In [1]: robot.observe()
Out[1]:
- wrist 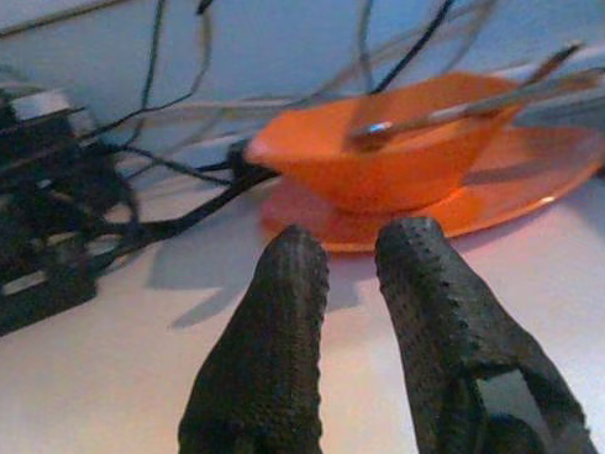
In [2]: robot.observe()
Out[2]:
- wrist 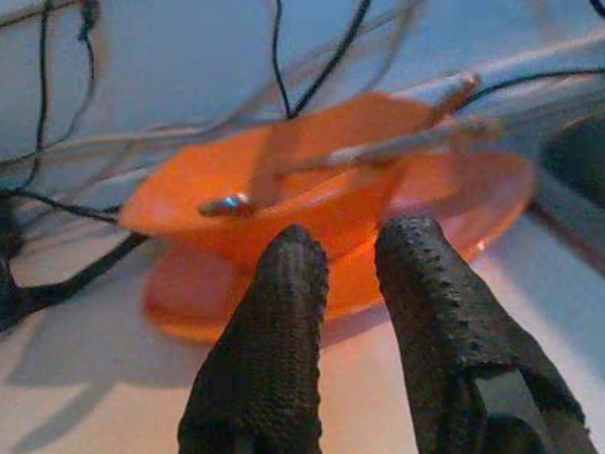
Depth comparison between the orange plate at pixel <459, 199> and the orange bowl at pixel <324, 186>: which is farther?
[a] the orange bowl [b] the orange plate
b
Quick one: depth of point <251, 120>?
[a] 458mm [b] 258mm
a
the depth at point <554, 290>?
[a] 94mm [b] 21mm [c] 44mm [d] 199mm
d
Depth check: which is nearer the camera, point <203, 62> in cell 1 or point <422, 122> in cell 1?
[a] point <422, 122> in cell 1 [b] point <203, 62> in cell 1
a
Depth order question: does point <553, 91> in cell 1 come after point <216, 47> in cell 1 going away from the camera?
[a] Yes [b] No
b
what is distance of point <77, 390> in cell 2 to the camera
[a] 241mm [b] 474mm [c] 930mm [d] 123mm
a
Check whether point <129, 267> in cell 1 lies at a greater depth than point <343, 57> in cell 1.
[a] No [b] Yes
a
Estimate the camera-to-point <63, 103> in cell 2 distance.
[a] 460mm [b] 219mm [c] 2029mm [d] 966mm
a
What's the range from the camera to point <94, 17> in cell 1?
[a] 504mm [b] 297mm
a
